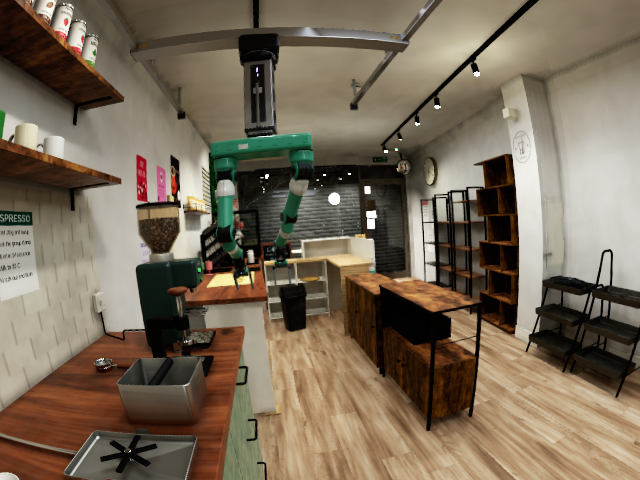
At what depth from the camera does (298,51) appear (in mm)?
2152

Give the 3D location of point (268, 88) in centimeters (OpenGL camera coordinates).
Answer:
(-26.6, 78.1, -151.8)

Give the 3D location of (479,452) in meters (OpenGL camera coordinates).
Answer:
(0.903, -1.203, -1.385)

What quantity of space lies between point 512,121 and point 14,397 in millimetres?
3927

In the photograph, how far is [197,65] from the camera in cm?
214.8

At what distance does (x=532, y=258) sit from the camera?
2.628m

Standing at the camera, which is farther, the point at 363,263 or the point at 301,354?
the point at 363,263

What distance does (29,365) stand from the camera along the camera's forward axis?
677mm

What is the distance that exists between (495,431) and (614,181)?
2.186 meters

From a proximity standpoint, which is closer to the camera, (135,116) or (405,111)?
(135,116)

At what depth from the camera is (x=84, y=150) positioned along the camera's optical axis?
1163 millimetres

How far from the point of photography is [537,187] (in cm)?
246.8

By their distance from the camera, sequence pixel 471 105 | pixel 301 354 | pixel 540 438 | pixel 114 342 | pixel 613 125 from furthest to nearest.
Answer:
pixel 471 105 > pixel 301 354 > pixel 613 125 > pixel 540 438 > pixel 114 342

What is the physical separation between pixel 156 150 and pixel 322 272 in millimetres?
3032

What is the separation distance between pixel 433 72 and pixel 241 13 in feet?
5.971

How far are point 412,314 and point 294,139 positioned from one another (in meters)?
1.712

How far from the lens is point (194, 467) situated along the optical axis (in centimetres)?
47.3

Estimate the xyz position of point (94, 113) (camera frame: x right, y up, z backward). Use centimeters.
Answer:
(-111.2, 62.4, -122.7)

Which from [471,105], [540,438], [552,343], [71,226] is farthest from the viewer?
[471,105]

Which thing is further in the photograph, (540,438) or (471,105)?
(471,105)

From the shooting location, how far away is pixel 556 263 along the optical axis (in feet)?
8.189

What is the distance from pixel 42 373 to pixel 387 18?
255.8 cm

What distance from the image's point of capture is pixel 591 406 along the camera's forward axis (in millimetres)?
1419
